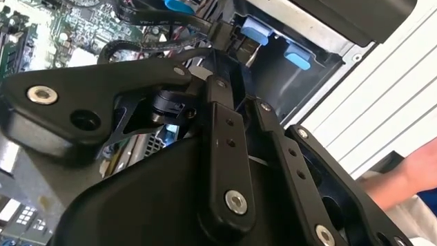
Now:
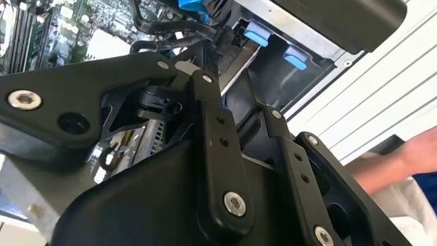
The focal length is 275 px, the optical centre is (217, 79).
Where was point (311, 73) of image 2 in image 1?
[314, 76]
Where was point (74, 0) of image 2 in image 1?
[52, 17]
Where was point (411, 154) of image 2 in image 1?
[412, 170]
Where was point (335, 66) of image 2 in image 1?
[343, 62]
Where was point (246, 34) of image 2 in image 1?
[243, 31]
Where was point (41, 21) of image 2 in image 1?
[14, 41]
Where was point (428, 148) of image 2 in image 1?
[429, 163]
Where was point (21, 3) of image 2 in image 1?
out of view
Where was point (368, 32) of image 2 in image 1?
[378, 20]
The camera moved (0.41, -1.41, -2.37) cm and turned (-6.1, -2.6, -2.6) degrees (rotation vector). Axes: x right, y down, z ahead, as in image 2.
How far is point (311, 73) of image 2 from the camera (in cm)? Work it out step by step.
In image 1: (314, 76)
Lens distortion: small
Without the rotation = (314, 76) rotated by (6.1, 2.6, 2.6) degrees = (330, 51)
Parallax in y = 51 − 73 = -22 px
Pixels from centre = 51 − 79 = -28 px
Depth = (focal length × move down − pixels from centre × move ahead) ÷ parallax = (275 × (-1.41) − (-28) × (-2.37)) ÷ (-22) = (-387.75 − 66.36) ÷ (-22) = -454.11 ÷ (-22) = 20.6 cm
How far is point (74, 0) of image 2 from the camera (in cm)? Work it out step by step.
In image 1: (52, 17)
Lens distortion: small
Without the rotation = (52, 17) rotated by (6.1, 2.6, 2.6) degrees = (67, -20)
Parallax in y = -20 − 0 = -20 px
Pixels from centre = -20 − 79 = -99 px
Depth = (focal length × move down − pixels from centre × move ahead) ÷ parallax = (275 × (-1.41) − (-99) × (-2.37)) ÷ (-20) = (-387.75 − 234.63) ÷ (-20) = -622.38 ÷ (-20) = 31.1 cm
